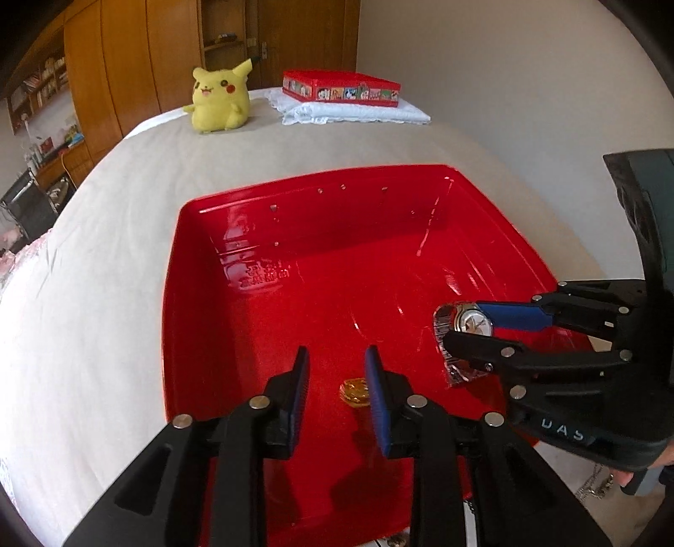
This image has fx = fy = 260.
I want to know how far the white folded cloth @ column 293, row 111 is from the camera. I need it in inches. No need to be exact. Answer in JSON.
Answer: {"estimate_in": 18}
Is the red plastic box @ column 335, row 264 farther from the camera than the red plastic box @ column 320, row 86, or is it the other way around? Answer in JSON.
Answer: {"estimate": "red plastic box @ column 320, row 86"}
